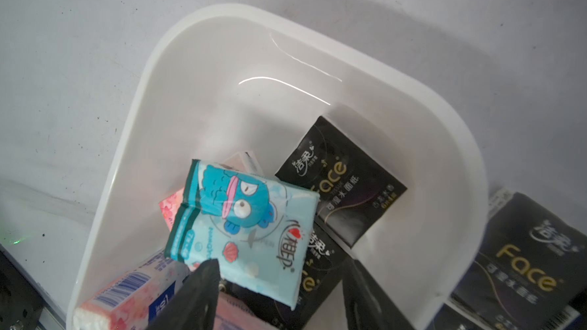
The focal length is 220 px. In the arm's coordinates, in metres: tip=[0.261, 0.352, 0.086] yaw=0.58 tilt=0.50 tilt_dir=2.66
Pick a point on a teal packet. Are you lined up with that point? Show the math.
Teal packet: pixel (244, 221)
Where the gripper would land: (286, 264)
Gap right in the image ≈ -0.021 m
Gap up in the image ≈ 0.016 m
Image right, in the arm's axes = (cos(yaw), sin(yaw)) = (cos(0.58), sin(0.58)) = (0.836, 0.548)
Image up, in the arm's axes = (-sin(yaw), cos(yaw)) = (-0.548, 0.836)
Move = gap right × image right + gap up × image up = -0.021 × (0.836, 0.548) + 0.016 × (-0.548, 0.836) = (-0.026, 0.002) m
New position = tip + move = (0.261, 0.352) + (-0.026, 0.002) = (0.235, 0.354) m
Distance to move = √((-0.026)² + 0.002²) = 0.026 m
Lined up (within 0.02 m)? 0.026 ≥ 0.02, so no
